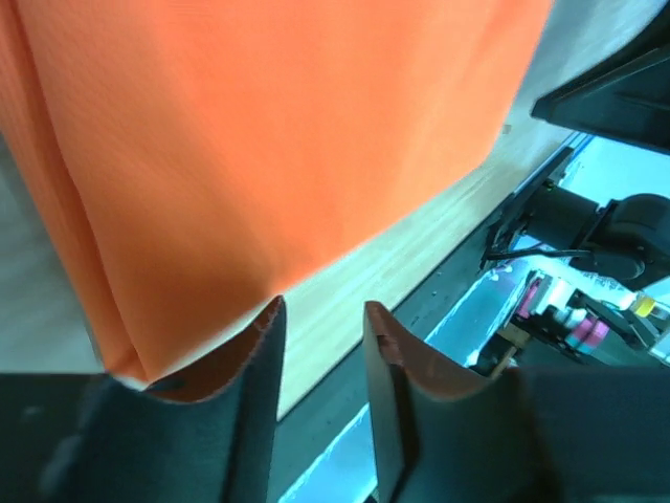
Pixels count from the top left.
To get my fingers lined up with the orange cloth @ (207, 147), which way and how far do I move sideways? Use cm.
2.8 centimeters to the left
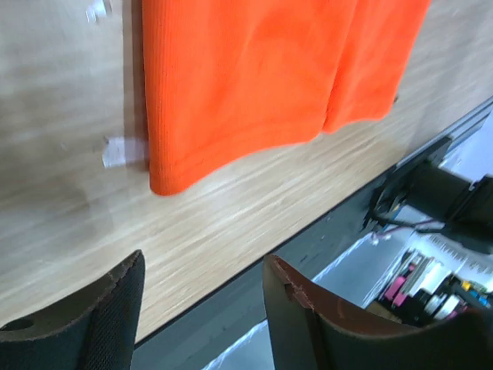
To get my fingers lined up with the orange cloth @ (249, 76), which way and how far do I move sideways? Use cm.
2.0 centimeters to the right
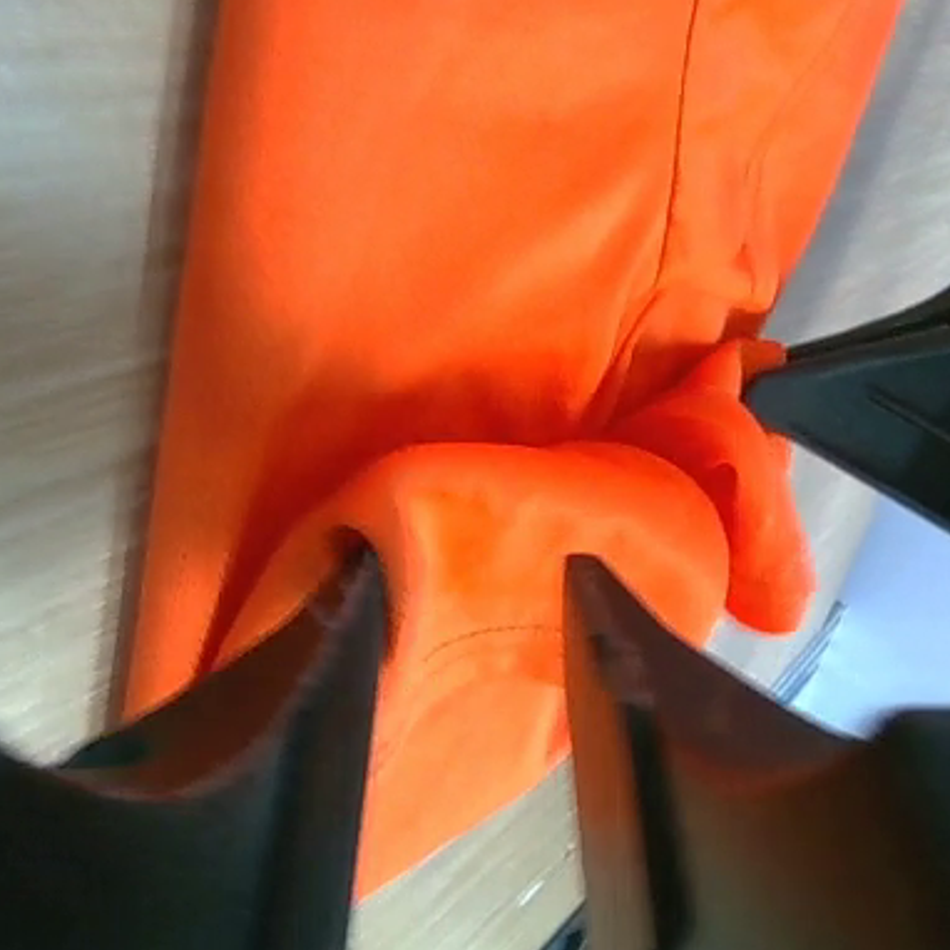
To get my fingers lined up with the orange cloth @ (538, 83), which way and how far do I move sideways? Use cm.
1.0 centimeters to the right
